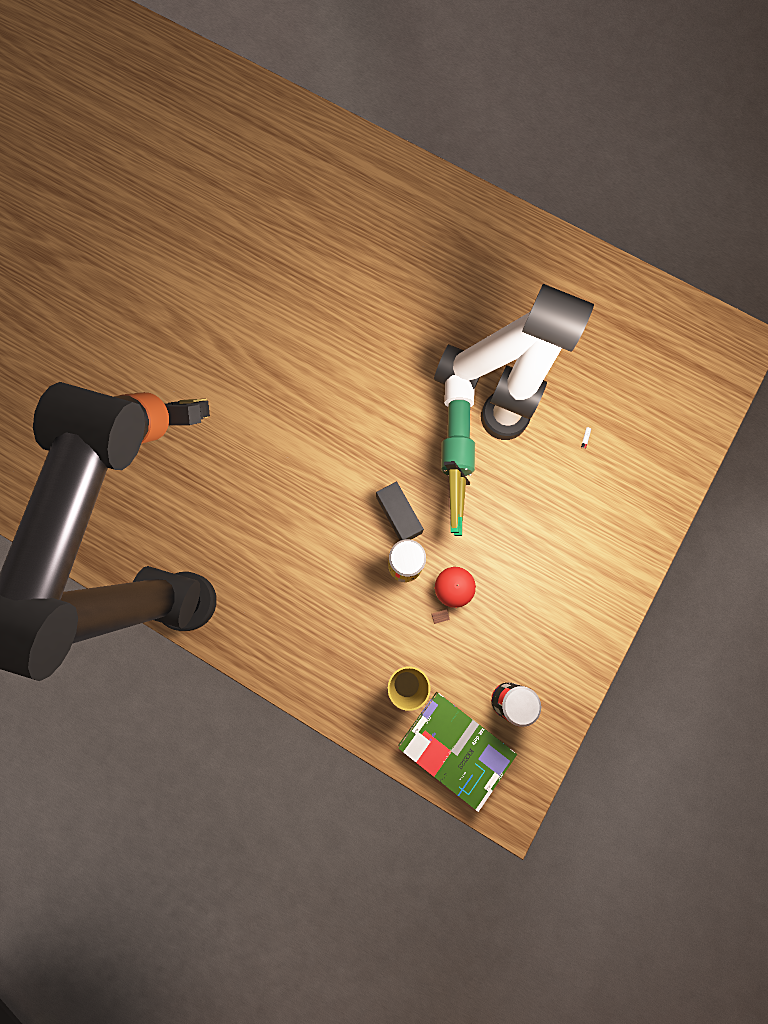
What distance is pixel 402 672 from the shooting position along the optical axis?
3.922ft

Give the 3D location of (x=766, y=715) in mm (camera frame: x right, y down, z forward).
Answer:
(1106, 589, 1853)

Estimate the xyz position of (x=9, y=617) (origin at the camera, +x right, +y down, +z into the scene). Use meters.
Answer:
(-0.378, 0.106, 0.646)

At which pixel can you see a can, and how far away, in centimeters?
[406,560], 113.1 centimeters

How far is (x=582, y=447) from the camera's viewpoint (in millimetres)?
1293

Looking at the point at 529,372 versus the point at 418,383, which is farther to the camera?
the point at 418,383

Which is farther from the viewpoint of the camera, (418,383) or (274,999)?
(274,999)

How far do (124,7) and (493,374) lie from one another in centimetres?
124.8

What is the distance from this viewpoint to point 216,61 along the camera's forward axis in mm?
1483

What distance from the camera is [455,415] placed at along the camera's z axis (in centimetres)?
120.6

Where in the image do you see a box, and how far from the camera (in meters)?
[399, 512], 1.218 meters

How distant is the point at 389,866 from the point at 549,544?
109.1cm

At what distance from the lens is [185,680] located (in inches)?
73.44

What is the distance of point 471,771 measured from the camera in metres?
1.144

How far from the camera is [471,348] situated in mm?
1156

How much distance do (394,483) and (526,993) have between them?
4.813 feet

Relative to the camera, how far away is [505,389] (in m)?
1.145

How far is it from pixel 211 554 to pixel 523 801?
0.745 meters

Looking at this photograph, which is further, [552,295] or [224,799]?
[224,799]
